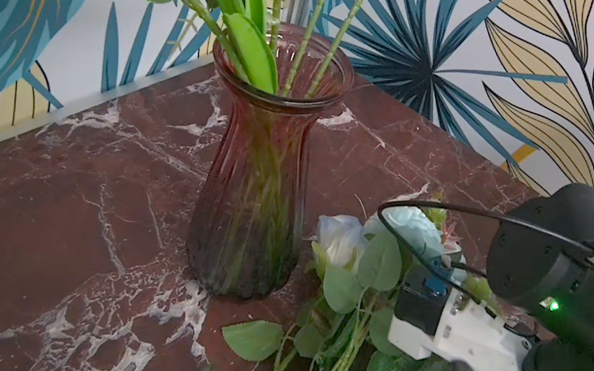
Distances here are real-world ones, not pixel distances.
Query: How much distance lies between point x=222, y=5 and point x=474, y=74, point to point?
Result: 53.3cm
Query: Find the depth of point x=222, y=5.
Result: 25.5cm
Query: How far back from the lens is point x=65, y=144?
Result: 52.3cm
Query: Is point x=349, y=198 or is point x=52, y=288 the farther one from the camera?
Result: point x=349, y=198
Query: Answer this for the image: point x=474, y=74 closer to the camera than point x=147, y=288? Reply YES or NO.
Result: NO
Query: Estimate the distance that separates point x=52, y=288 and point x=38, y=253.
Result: 3.8cm
